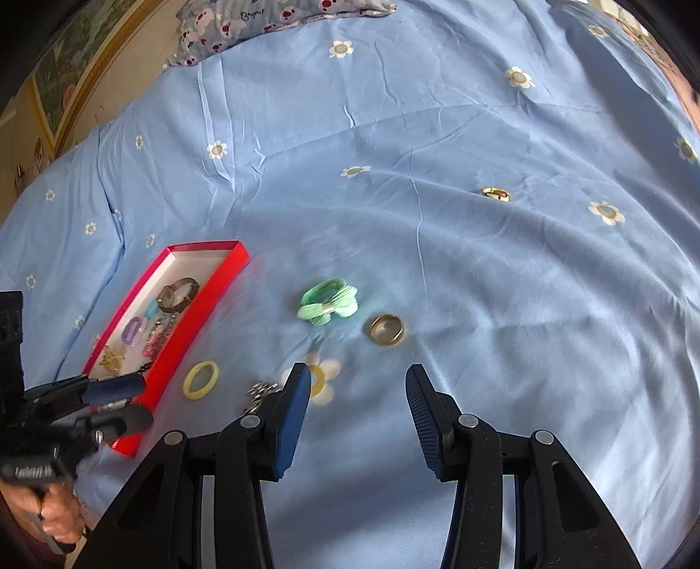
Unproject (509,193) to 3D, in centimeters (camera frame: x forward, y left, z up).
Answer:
(23.3, -16.2, 11.2)

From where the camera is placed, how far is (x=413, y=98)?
344 mm

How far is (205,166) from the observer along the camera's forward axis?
18.21 inches

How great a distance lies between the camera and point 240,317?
24.2 centimetres

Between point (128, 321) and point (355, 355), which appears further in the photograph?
point (128, 321)

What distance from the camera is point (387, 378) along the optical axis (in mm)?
158

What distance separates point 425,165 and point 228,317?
0.298 meters

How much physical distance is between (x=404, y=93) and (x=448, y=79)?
0.082 meters

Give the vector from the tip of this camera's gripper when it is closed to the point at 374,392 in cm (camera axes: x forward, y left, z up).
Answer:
(2.4, -1.0, -1.8)

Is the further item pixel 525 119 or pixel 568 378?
pixel 525 119

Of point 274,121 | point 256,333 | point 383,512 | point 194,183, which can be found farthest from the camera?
point 194,183

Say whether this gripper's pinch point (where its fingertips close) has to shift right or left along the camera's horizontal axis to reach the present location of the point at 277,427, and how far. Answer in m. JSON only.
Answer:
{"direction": "left", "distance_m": 0.025}

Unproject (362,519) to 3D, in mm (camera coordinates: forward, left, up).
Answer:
(98, -3, -105)

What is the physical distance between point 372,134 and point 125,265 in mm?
740

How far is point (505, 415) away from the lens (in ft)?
0.377

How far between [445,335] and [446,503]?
0.102 m

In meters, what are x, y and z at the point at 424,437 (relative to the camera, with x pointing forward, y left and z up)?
(0.082, -0.024, -0.047)

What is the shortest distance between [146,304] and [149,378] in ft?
0.660

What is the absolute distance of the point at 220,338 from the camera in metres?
0.232

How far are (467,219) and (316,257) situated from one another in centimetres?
14.7

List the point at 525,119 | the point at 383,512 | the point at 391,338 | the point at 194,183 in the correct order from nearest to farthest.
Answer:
the point at 383,512
the point at 391,338
the point at 525,119
the point at 194,183

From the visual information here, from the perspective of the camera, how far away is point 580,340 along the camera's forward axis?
12.1cm

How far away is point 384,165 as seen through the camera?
349 mm

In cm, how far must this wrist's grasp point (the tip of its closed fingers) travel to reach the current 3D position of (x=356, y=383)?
3.7

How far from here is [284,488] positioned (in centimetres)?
12.1

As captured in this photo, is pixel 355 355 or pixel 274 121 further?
pixel 274 121

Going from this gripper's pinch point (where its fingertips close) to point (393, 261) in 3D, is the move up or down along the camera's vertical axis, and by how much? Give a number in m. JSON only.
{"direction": "up", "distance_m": 0.069}
